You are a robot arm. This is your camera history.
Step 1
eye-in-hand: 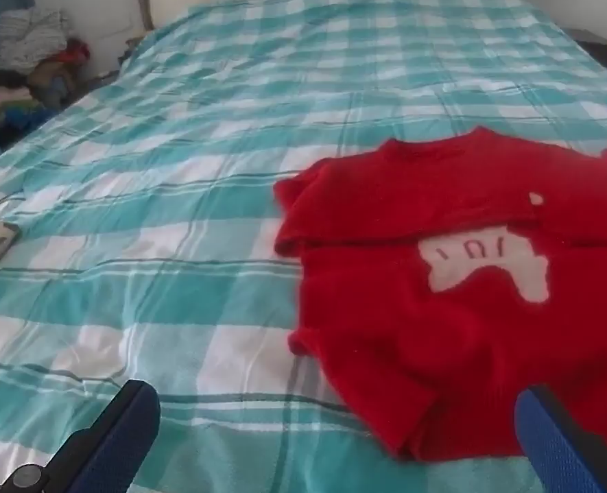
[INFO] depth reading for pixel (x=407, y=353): 26.9 centimetres.
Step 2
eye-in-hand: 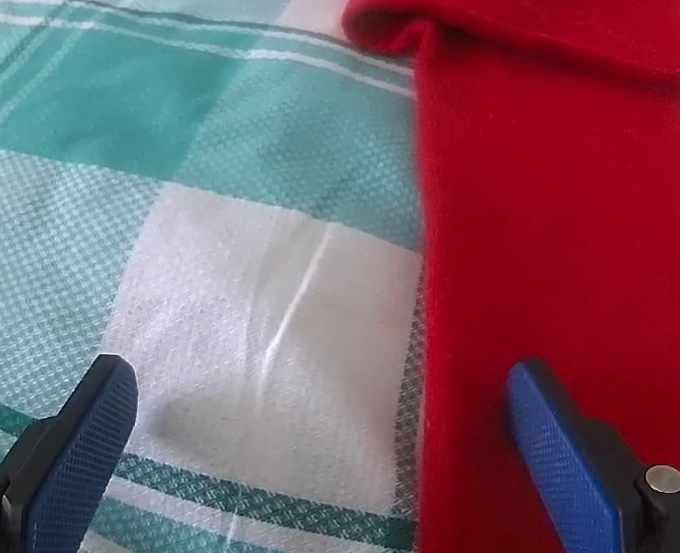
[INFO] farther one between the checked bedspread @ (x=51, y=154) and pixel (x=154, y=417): The checked bedspread @ (x=51, y=154).
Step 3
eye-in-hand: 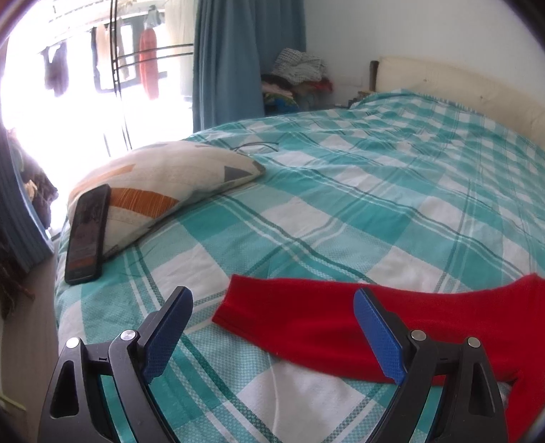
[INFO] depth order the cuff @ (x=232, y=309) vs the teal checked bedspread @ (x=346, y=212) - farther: The teal checked bedspread.
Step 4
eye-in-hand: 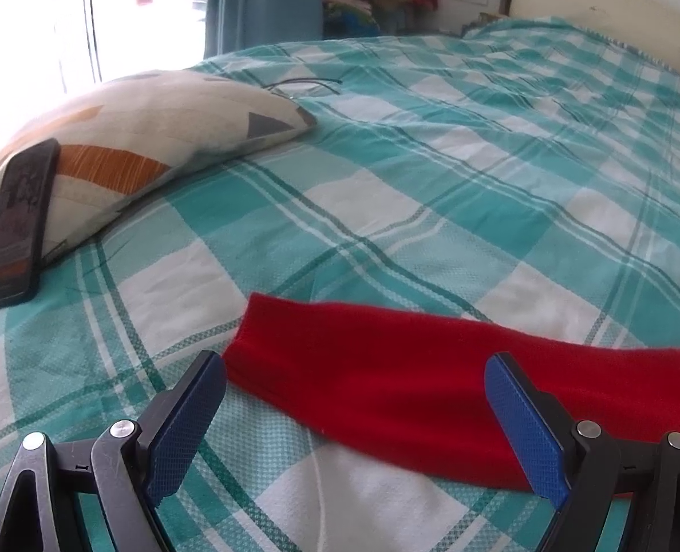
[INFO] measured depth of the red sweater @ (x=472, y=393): 16.8 centimetres.
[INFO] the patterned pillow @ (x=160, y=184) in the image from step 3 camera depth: 31.1 centimetres.
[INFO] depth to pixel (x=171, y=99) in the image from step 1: 82.5 centimetres.
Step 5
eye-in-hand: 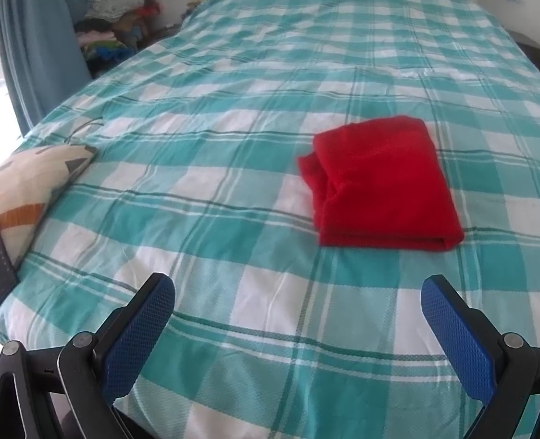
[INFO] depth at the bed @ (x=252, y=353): 27.4 centimetres.
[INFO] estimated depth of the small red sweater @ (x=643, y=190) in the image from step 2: 16.7 centimetres.
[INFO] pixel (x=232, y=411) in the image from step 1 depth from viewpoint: 26.1 centimetres.
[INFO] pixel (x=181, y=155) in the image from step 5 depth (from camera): 52.0 centimetres.
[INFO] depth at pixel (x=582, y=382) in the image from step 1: 21.7 centimetres.
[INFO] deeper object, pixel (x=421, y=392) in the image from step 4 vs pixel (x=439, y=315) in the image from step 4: Pixel (x=439, y=315) in the image from step 4.
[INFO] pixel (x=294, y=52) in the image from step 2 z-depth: 20.0 centimetres.
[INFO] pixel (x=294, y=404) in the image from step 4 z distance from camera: 17.0 centimetres.
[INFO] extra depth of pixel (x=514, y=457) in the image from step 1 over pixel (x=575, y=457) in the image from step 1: 14.0 centimetres.
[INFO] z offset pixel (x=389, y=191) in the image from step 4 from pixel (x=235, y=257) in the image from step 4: 6.5 centimetres.
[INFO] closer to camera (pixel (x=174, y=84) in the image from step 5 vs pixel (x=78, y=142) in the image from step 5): Pixel (x=78, y=142) in the image from step 5.
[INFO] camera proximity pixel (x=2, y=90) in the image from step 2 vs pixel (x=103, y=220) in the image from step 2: Pixel (x=103, y=220) in the image from step 2.
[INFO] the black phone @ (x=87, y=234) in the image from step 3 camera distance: 23.3 centimetres.
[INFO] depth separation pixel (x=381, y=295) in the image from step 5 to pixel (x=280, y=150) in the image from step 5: 18.6 centimetres.
